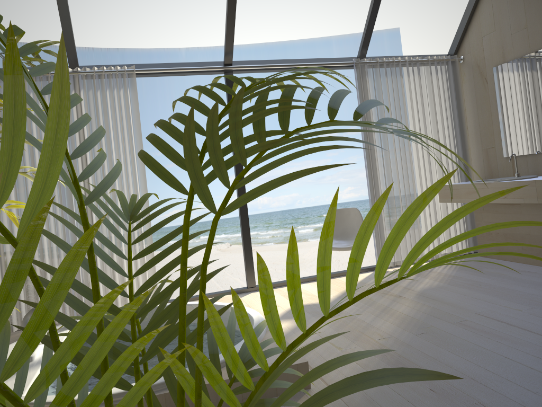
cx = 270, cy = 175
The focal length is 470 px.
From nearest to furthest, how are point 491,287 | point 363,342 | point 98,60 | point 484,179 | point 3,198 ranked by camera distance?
point 3,198, point 363,342, point 491,287, point 484,179, point 98,60

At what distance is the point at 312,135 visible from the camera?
0.57 meters

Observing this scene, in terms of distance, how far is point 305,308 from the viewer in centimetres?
355

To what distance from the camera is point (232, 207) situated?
0.56m

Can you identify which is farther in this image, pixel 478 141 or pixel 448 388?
pixel 478 141

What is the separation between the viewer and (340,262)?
1487 centimetres

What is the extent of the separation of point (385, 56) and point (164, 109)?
412 inches

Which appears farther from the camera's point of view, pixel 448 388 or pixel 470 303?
pixel 470 303

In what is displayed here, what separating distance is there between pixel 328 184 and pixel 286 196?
4.63 feet

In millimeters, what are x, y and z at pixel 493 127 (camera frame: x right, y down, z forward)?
(2193, -471, 4617)

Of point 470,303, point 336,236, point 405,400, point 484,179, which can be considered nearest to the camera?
point 405,400

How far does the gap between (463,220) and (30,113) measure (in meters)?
4.89

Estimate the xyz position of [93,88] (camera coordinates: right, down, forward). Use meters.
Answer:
(-1.51, -0.74, 3.98)

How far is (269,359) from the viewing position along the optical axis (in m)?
2.24

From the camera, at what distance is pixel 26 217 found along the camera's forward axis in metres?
0.46

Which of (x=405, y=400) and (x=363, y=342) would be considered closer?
(x=405, y=400)

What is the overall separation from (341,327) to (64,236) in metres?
2.35

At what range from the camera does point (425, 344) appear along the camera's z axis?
2543 millimetres

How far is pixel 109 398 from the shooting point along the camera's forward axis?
1.85 ft

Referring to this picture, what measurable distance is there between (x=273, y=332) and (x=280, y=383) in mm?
278

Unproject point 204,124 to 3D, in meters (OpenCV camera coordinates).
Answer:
(-2.09, -1.57, 14.60)

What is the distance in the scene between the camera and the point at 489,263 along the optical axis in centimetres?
441

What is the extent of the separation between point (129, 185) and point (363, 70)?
249 centimetres
